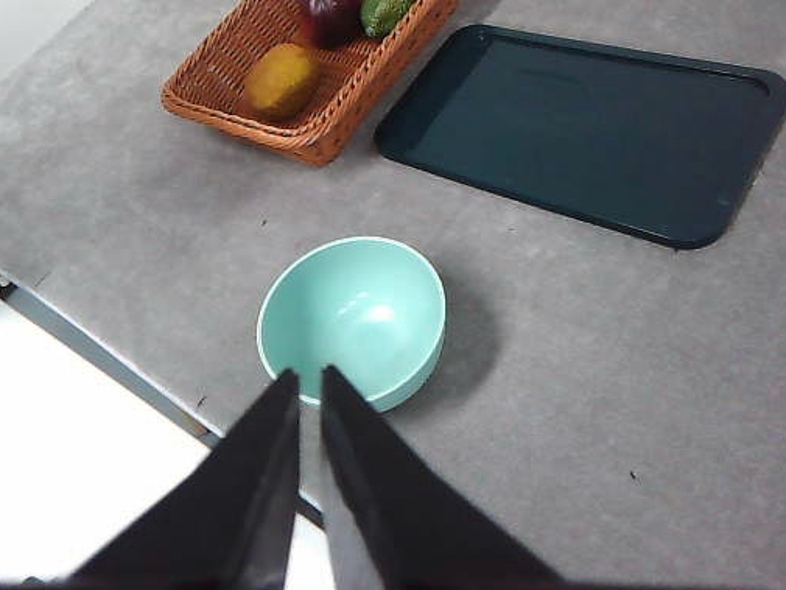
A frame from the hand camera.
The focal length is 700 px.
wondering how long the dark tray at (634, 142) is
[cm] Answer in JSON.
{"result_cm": 27}
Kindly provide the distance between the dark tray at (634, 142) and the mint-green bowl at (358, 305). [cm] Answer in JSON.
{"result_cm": 23}
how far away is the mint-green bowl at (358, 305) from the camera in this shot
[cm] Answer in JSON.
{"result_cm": 48}
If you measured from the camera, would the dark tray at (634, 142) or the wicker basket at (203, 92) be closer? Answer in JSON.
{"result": "dark tray"}
